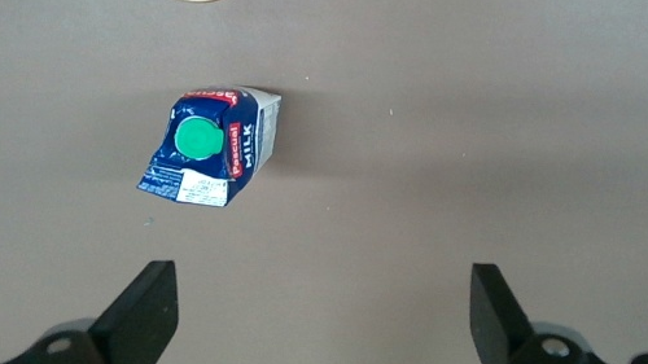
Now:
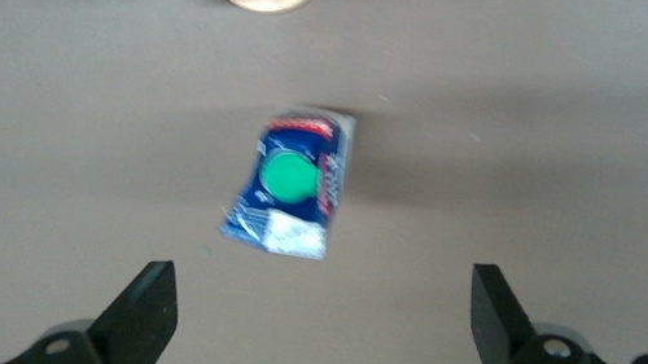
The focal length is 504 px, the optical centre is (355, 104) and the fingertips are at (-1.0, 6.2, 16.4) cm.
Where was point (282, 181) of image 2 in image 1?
[191, 142]
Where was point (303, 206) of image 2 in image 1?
[212, 165]
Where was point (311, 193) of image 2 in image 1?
[217, 152]
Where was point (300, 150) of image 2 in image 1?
[207, 116]
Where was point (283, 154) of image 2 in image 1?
[191, 119]
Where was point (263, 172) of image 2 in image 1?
[175, 136]
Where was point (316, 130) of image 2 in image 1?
[222, 98]
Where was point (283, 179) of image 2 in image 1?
[191, 141]
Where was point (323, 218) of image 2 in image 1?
[232, 177]
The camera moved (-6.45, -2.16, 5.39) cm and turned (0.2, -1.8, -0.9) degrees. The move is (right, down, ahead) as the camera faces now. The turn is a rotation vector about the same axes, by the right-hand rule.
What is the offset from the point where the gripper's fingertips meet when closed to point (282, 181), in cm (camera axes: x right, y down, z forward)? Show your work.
Match in image 1: (191, 142)
Lens distortion: small
Without the rotation = (191, 142) rotated by (-0.2, 1.8, 0.9) degrees = (208, 141)
Shift in x = 208 − 282 = -74 px
Pixels from centre = 208 − 355 = -147 px
Depth = (focal length × move right − pixels from centre × move ahead) ÷ shift = (504 × (-6.45) − (-147) × 5.39) ÷ (-74) = (-3250.8 − (-792.33)) ÷ (-74) = -2458.47 ÷ (-74) = 33.2 cm
Right of the camera = (x − centre x) × depth ÷ focal length = (282 − 355) × 33.2 ÷ 504 = -4.8 cm
Down from the camera = (y − centre y) × depth ÷ focal length = (181 − 104) × 33.2 ÷ 504 = 5.1 cm
From the fingertips = (right, down, depth) − fingertips = (-4.8, 5.1, 33.2) − (-1.0, 6.2, 16.4) = (-3.8, -1.1, 16.8) cm
Is that point where the fingertips would close? no
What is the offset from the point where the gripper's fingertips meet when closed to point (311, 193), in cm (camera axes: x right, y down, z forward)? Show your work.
Match in image 1: (217, 152)
Lens distortion: small
Without the rotation = (217, 152) rotated by (-0.2, 1.8, 0.9) degrees = (233, 151)
Shift in x = 233 − 311 = -78 px
Pixels from centre = 233 − 355 = -122 px
Depth = (focal length × move right − pixels from centre × move ahead) ÷ shift = (504 × (-6.45) − (-122) × 5.39) ÷ (-78) = (-3250.8 − (-657.58)) ÷ (-78) = -2593.22 ÷ (-78) = 33.2 cm
Right of the camera = (x − centre x) × depth ÷ focal length = (311 − 355) × 33.2 ÷ 504 = -2.9 cm
Down from the camera = (y − centre y) × depth ÷ focal length = (193 − 104) × 33.2 ÷ 504 = 5.9 cm
From the fingertips = (right, down, depth) − fingertips = (-2.9, 5.9, 33.2) − (-1.0, 6.2, 16.4) = (-1.9, -0.3, 16.8) cm
Is that point where the fingertips would close? no
